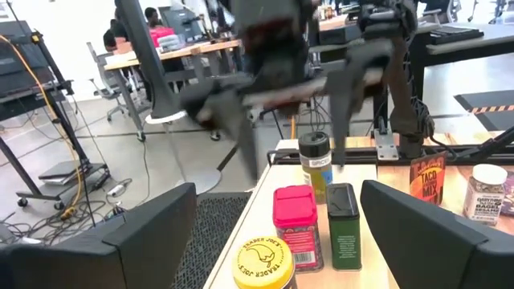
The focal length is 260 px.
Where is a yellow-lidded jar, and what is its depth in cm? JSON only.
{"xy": [263, 265], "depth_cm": 19.5}
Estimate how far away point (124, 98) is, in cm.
331.3
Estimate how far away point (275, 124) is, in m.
3.09
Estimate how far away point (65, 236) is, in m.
1.97
